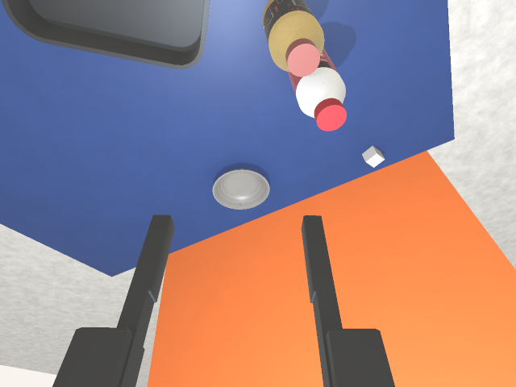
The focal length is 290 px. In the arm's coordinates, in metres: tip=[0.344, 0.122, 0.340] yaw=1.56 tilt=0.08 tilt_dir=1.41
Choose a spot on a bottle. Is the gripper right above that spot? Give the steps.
Bottle: pixel (293, 36)
Where the gripper would land: (230, 21)
Offset right in the picture ~ 0.058 m
Offset up in the picture ~ 0.017 m (measured parallel to the ground, though from here the point appears below the landing spot)
Picture right, in the arm's axes = (cos(yaw), sin(yaw)) = (cos(1.56), sin(1.56)) = (0.011, 1.000)
Picture up, in the arm's axes = (-sin(yaw), cos(yaw)) = (-1.000, 0.011)
Move = offset right * picture right + offset up * picture up = 0.058 * (0.011, 1.000) + 0.017 * (-1.000, 0.011) = (-0.016, 0.058) m
New position = tip + move = (0.344, 0.122) + (-0.016, 0.058) = (0.328, 0.180) m
Length of the move = sqrt((-0.016)**2 + 0.058**2) = 0.060 m
Lined up (within 0.02 m)? 0.060 >= 0.02, so no
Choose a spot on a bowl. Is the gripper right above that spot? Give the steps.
Bowl: pixel (240, 189)
Where the gripper would land: (230, 21)
Offset right in the picture ~ -0.001 m
Offset up in the picture ~ -0.284 m
Picture right, in the arm's axes = (cos(yaw), sin(yaw)) = (cos(1.56), sin(1.56)) = (0.011, 1.000)
Picture up, in the arm's axes = (-sin(yaw), cos(yaw)) = (-1.000, 0.011)
Move = offset right * picture right + offset up * picture up = -0.001 * (0.011, 1.000) + (-0.284) * (-1.000, 0.011) = (0.284, -0.004) m
New position = tip + move = (0.344, 0.122) + (0.284, -0.004) = (0.628, 0.118) m
Length of the move = sqrt(0.284**2 + (-0.004)**2) = 0.284 m
Lined up (within 0.02 m)? 0.284 >= 0.02, so no
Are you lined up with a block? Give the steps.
Block: pixel (372, 156)
Where the gripper would land: (230, 21)
Offset right in the picture ~ 0.224 m
Offset up in the picture ~ -0.204 m
Picture right, in the arm's axes = (cos(yaw), sin(yaw)) = (cos(1.56), sin(1.56)) = (0.011, 1.000)
Picture up, in the arm's axes = (-sin(yaw), cos(yaw)) = (-1.000, 0.011)
Move = offset right * picture right + offset up * picture up = 0.224 * (0.011, 1.000) + (-0.204) * (-1.000, 0.011) = (0.206, 0.222) m
New position = tip + move = (0.344, 0.122) + (0.206, 0.222) = (0.550, 0.344) m
Length of the move = sqrt(0.206**2 + 0.222**2) = 0.303 m
Lined up (within 0.02 m)? 0.303 >= 0.02, so no
